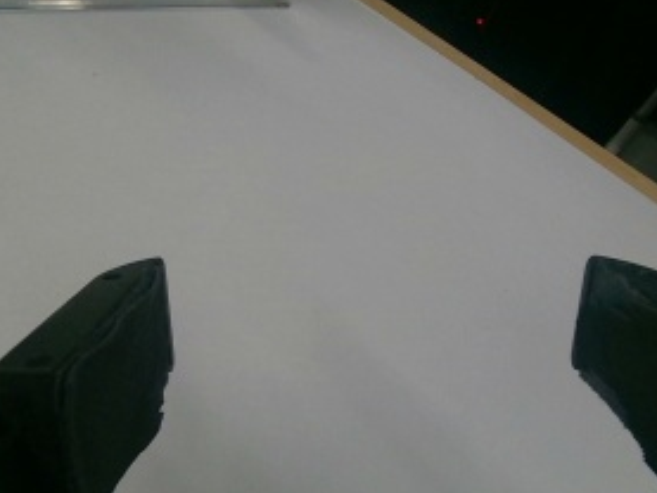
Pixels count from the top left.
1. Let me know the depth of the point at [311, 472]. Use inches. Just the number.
6.2
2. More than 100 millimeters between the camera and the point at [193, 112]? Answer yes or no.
Yes
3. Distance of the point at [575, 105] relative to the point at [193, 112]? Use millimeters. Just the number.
1655
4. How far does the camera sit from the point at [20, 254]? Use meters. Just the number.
0.179
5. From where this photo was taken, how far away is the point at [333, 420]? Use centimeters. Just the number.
17.3
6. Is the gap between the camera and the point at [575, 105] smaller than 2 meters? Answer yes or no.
Yes
